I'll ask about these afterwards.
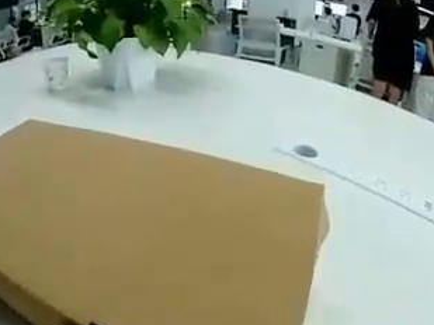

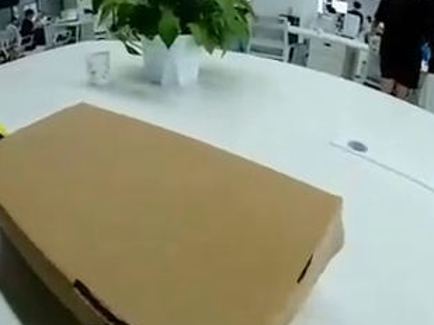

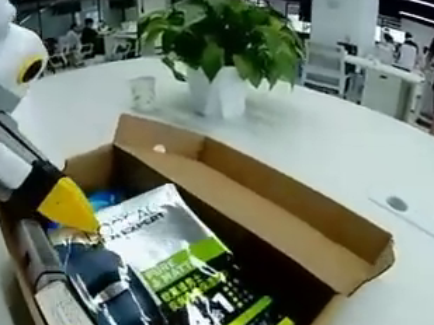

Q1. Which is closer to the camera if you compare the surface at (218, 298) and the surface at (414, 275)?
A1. the surface at (218, 298)

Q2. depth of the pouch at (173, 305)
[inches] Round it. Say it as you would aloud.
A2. seven inches

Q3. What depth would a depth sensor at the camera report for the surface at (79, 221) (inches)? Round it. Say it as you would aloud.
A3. seven inches

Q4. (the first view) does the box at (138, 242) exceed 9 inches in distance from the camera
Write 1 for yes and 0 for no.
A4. 0

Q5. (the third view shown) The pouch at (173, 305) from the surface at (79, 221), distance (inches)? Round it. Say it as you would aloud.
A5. three inches

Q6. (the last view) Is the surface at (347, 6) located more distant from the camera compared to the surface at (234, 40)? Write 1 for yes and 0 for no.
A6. 1

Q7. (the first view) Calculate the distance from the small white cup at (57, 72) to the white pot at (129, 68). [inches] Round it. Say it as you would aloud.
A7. eight inches

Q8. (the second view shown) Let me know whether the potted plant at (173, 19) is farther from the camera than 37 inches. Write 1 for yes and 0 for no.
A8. 0

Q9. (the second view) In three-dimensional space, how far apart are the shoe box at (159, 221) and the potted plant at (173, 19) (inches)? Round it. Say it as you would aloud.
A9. twenty inches

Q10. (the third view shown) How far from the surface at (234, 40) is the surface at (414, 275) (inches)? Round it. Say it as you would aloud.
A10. twenty-one inches

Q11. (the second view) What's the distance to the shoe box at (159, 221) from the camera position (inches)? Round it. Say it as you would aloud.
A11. six inches

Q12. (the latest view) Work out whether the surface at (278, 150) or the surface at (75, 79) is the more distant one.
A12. the surface at (75, 79)

